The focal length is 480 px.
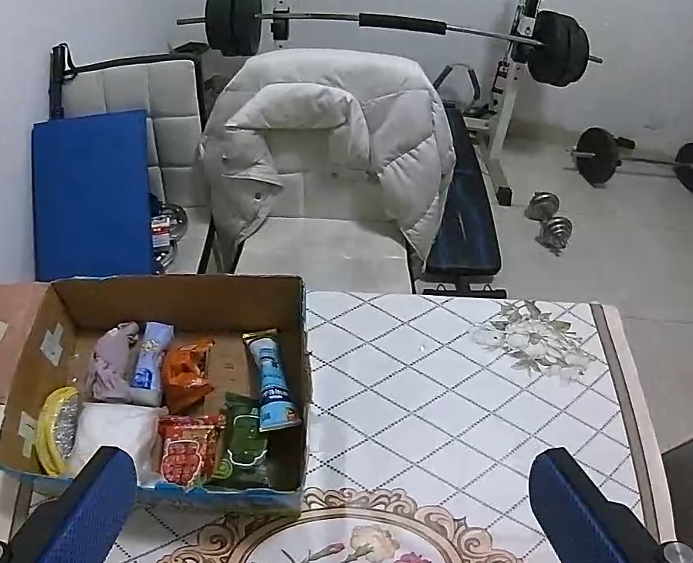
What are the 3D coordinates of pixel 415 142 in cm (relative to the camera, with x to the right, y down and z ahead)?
(15.3, -30.7, 101.0)

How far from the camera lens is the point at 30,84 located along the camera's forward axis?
855 mm

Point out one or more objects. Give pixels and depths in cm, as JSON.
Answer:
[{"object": "table", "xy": [489, 409], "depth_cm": 55.9}]

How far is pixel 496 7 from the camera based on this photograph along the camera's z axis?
71.59 inches

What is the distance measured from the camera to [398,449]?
1.705ft

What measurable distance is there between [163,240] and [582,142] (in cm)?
206.5

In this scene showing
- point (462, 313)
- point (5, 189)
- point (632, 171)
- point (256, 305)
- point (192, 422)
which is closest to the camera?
point (192, 422)

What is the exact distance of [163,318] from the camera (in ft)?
1.873

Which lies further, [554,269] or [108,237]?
[554,269]

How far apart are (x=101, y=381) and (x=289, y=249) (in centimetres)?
67.6

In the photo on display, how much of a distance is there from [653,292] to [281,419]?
185.6 centimetres

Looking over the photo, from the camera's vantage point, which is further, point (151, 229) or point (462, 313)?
point (151, 229)

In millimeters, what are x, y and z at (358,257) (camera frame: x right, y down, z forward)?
(28, -56, 1119)

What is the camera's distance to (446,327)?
0.637 m

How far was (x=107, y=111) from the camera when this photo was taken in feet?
3.334

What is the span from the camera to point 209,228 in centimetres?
116.2

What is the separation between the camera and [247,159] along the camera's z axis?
1016 mm

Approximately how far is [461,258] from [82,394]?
1310 mm
